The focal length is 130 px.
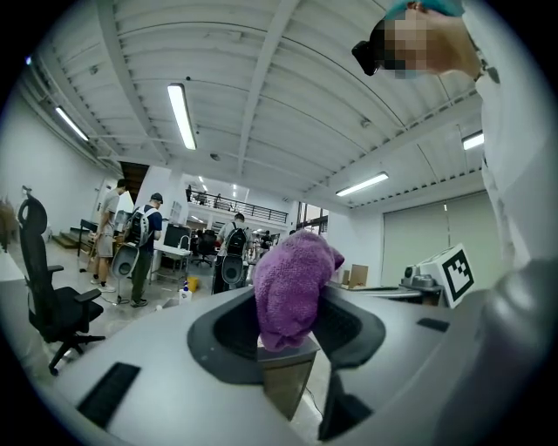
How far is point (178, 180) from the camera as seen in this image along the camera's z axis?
8.551 ft

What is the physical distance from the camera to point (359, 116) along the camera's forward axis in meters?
1.253

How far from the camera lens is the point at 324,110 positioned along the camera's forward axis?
4.276 feet

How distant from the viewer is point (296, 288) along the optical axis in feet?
0.231

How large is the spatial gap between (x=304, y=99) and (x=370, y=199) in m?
3.374

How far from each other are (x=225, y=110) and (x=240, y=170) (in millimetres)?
1390

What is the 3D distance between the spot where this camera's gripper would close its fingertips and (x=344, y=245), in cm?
485.2

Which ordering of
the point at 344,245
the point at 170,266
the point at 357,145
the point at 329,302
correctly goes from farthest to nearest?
the point at 344,245 > the point at 170,266 > the point at 357,145 > the point at 329,302

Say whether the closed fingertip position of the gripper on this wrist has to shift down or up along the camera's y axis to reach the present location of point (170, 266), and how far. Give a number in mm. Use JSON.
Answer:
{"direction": "down", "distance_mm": 944}

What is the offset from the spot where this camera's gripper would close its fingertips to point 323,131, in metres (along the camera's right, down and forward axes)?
(0.605, -1.364, 1.525)

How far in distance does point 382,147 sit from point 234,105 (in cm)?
223.8

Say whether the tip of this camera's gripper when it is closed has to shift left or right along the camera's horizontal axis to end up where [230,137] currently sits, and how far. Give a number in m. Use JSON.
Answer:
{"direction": "left", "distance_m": 0.881}

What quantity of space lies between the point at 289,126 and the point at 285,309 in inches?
84.32

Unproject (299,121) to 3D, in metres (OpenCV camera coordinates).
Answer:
(0.249, -1.381, 1.549)

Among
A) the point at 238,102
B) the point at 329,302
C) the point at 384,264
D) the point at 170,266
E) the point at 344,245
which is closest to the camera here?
the point at 329,302

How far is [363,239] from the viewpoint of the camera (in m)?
3.753

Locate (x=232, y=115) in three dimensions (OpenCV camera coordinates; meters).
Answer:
(-0.702, -1.524, 1.518)

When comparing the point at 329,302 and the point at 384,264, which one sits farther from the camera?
the point at 384,264

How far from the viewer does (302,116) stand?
1.454 meters

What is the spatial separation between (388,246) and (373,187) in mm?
1688

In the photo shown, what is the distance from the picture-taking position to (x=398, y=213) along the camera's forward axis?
2.911 metres

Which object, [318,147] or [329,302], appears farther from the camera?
[318,147]

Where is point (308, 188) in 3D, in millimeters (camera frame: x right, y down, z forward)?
(731, -900, 3489)

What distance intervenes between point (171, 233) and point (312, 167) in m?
3.410

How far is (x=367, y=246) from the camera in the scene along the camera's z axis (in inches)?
140.04

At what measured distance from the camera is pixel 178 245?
2461 mm
